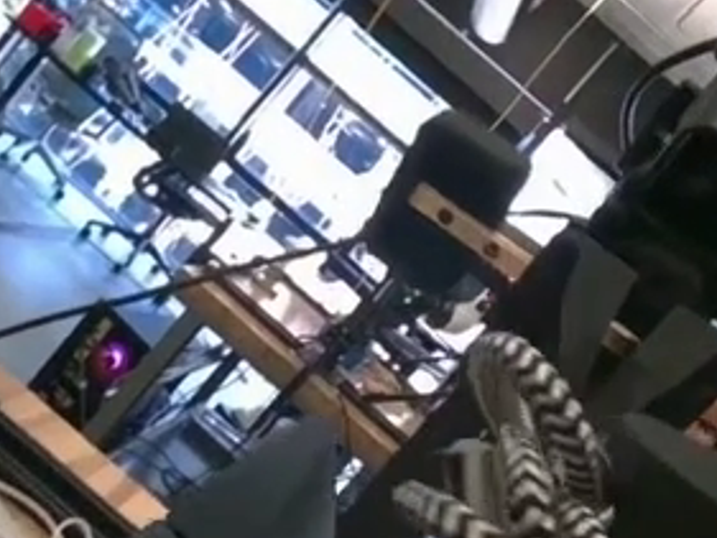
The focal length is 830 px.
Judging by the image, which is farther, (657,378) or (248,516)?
(657,378)

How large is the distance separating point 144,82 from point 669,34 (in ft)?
9.259

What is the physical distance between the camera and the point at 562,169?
15.128 feet

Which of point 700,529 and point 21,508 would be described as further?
point 21,508

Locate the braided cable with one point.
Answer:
(547,485)

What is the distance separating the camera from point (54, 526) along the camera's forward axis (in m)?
0.692

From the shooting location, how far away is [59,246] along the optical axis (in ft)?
14.715

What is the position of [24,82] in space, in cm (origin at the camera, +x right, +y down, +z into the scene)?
(-175.7, -97.8, 451.0)

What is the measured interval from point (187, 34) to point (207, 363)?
2.243 meters

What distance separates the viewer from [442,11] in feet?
15.355

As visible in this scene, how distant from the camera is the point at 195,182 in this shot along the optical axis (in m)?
4.430

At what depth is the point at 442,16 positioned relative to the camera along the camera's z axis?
4.678 meters

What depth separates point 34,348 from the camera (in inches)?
124.54

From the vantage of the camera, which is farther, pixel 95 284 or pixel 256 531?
pixel 95 284

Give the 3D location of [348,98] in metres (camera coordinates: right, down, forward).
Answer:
(-0.050, -0.939, 4.639)

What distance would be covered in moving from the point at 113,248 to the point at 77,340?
207.7cm

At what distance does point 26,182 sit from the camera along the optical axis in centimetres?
491.8

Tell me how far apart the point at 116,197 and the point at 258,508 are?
473.1 centimetres
